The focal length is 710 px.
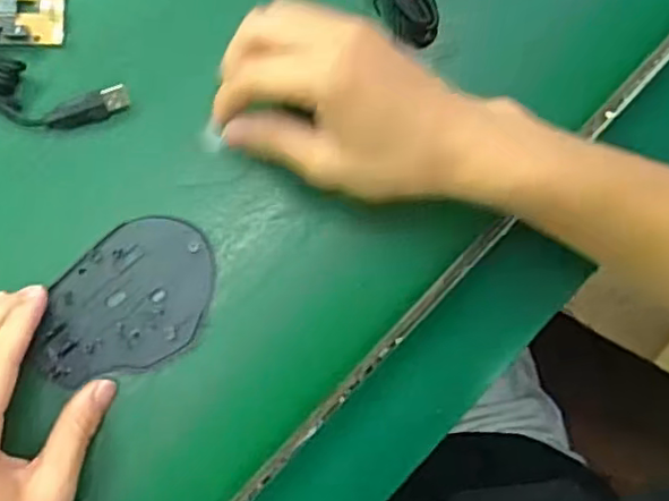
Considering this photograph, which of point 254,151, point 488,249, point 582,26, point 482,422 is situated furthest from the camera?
point 482,422

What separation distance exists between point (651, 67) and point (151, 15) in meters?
0.304

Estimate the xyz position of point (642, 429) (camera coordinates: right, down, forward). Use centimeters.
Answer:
(22.4, 13.1, 56.9)

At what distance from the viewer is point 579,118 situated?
1.469 ft

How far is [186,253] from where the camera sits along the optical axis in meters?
0.387

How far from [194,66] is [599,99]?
0.245 metres

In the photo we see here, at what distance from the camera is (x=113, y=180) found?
1.269ft

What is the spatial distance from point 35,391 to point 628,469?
451 mm

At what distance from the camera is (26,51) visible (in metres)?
0.384

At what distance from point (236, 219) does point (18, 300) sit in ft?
0.407

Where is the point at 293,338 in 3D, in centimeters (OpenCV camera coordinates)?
(-2.4, 4.9, 39.9)

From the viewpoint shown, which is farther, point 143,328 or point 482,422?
point 482,422

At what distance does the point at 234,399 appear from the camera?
1.279ft

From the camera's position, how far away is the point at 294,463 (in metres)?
0.389

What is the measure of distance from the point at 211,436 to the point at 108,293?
9.6 centimetres

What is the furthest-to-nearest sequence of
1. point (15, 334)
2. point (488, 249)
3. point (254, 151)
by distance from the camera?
point (488, 249)
point (254, 151)
point (15, 334)

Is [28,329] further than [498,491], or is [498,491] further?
[498,491]

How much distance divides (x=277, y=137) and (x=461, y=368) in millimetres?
163

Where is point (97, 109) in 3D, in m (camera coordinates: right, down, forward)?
(-0.132, -0.078, 0.381)

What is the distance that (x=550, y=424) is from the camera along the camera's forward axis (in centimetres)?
61.5

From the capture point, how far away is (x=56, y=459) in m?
0.334

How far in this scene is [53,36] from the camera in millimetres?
384

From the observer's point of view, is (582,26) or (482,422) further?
(482,422)
